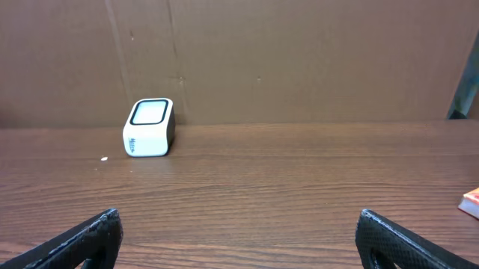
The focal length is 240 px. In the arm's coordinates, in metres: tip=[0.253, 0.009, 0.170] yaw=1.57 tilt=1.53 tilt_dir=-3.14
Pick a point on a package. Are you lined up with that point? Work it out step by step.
Package: pixel (468, 197)
Going straight down, the gripper lands: below the picture
Error right in the picture: about 0.311 m
Error up in the picture: about 0.191 m
Picture right, in the arm's axes = (cos(yaw), sin(yaw)) = (cos(1.57), sin(1.57)) = (0.001, 1.000)
Picture up, in the arm's axes = (-sin(yaw), cos(yaw)) = (-1.000, 0.001)
Move = error right * picture right + error up * picture up = 0.311 * (0.001, 1.000) + 0.191 * (-1.000, 0.001) = (-0.191, 0.311) m
Goal = tip + move = (0.253, 0.009) + (-0.191, 0.311) = (0.062, 0.320) m
Distance to move = sqrt((-0.191)^2 + 0.311^2) = 0.365 m
Lined up (within 0.02 m)? 0.365 >= 0.02, so no
